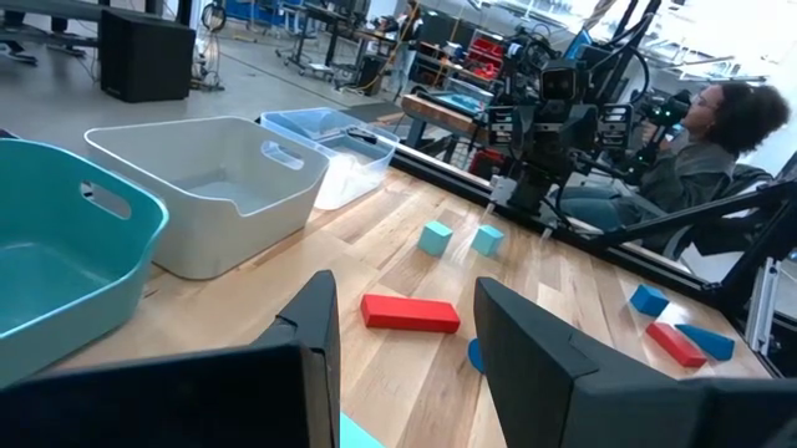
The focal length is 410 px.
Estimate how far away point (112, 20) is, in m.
2.425
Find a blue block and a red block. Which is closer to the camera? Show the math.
Blue block: at (649, 300), depth: about 54.7 cm
Red block: at (396, 312), depth: about 35.2 cm
Comparison: 35.2 < 54.7
Closer to the camera: red block
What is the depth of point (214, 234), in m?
0.303
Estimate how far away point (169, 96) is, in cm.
284.5
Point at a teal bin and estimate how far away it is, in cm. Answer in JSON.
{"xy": [79, 242], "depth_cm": 28.9}
